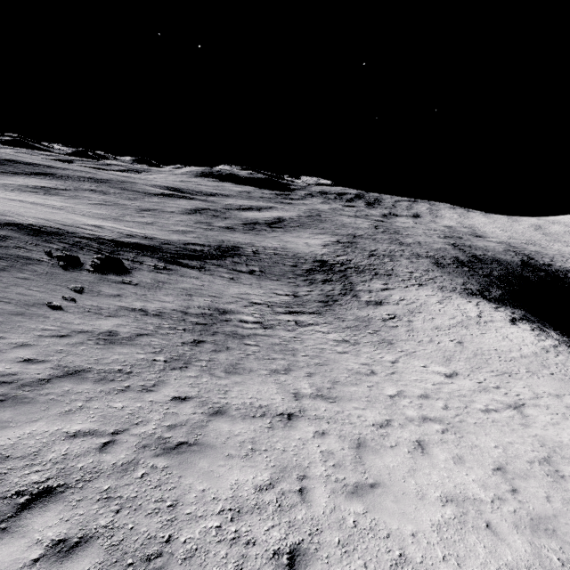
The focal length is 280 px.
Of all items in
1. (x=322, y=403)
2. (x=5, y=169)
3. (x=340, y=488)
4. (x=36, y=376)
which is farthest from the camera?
(x=5, y=169)

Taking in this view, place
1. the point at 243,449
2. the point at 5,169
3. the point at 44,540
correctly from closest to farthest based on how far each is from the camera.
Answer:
the point at 44,540, the point at 243,449, the point at 5,169

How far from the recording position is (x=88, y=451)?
5.52 metres

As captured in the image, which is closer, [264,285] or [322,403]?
[322,403]

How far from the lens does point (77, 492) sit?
15.4 feet

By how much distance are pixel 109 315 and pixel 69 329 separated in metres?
2.30

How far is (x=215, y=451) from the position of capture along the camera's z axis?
6.45 metres

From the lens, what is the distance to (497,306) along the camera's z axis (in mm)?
33844

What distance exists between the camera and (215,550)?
14.4 feet

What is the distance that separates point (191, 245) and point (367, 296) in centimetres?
2180

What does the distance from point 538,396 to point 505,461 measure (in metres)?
8.07

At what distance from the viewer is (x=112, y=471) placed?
524 centimetres

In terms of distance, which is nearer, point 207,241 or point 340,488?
point 340,488

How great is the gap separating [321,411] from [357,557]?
187 inches

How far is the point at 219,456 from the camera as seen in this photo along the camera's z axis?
20.8 feet

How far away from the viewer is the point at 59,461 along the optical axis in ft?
16.9

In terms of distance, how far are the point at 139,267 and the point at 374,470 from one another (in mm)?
20785

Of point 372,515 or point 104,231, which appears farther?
point 104,231

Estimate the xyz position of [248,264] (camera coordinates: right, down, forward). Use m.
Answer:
(-4.34, -2.35, 33.44)

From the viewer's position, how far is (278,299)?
2495cm

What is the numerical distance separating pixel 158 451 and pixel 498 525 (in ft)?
24.7

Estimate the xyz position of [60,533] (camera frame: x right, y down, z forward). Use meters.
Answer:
(-3.20, 3.53, 4.06)

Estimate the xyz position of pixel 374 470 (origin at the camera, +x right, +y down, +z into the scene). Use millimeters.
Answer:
(2250, 4668, 7164)
